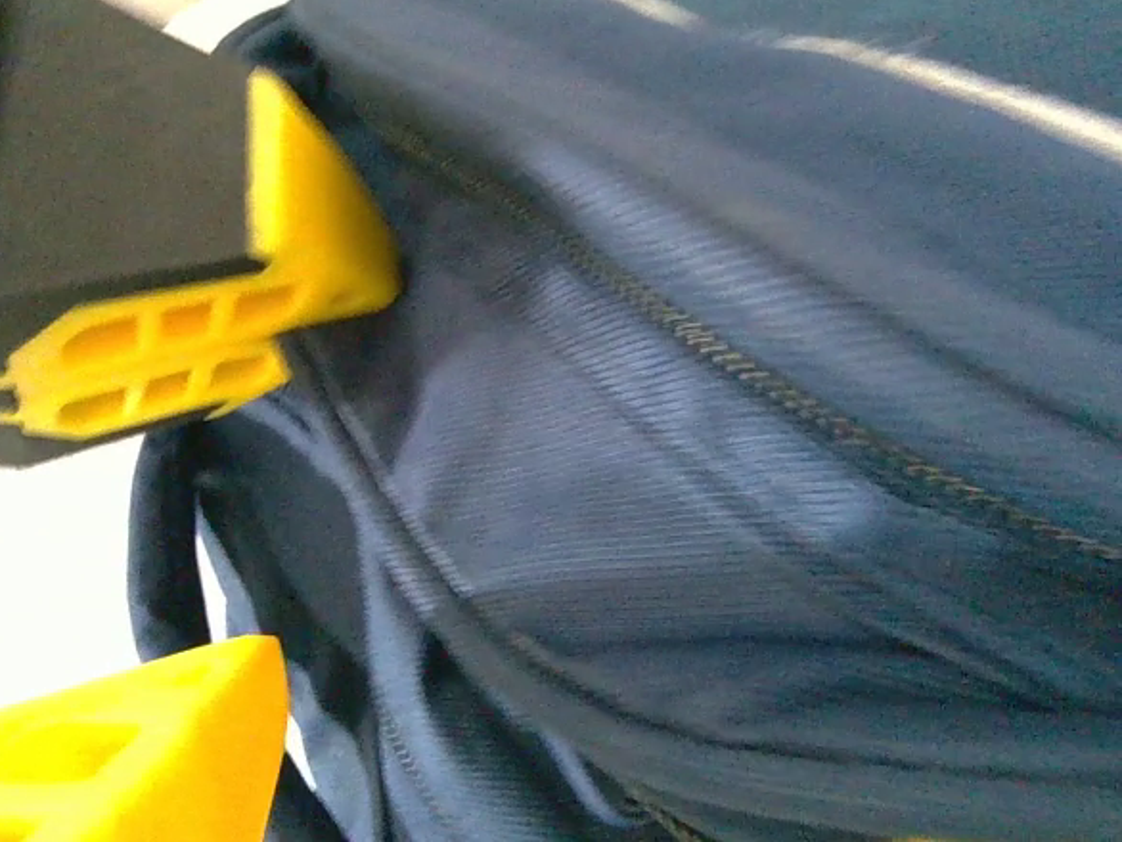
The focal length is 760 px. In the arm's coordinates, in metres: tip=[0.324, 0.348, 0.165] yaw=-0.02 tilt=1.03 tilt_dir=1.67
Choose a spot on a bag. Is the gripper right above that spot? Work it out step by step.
Bag: at (697, 521)
Spot straight below the gripper: (519, 686)
Error right in the image ≈ 0.025 m
Error up in the image ≈ 0.015 m
Image right, in the arm's axes = (cos(yaw), sin(yaw)) = (cos(-0.02), sin(-0.02)) = (1.000, -0.020)
Image up, in the arm's axes = (-sin(yaw), cos(yaw)) = (0.020, 1.000)
Move = error right × image right + error up × image up = 0.025 × (1.000, -0.020) + 0.015 × (0.020, 1.000) = (0.025, 0.014) m
Target = tip + move = (0.324, 0.348) + (0.025, 0.014) = (0.349, 0.362) m
Distance to move = √(0.025² + 0.014²) = 0.029 m
Lined up (within 0.02 m)? 0.029 ≥ 0.02, so no
